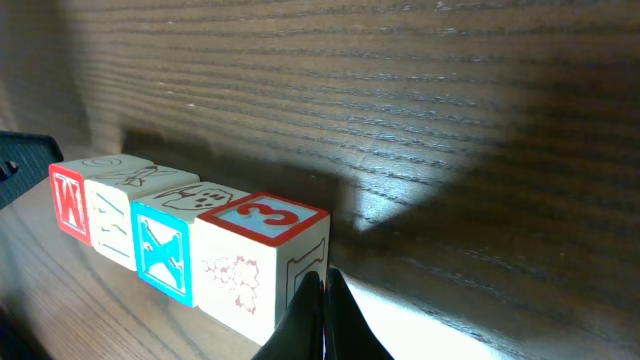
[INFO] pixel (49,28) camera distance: 171 mm
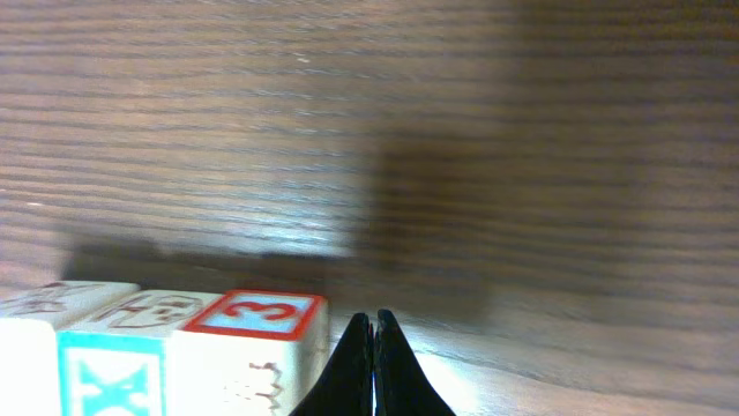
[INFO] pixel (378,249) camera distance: 108 mm
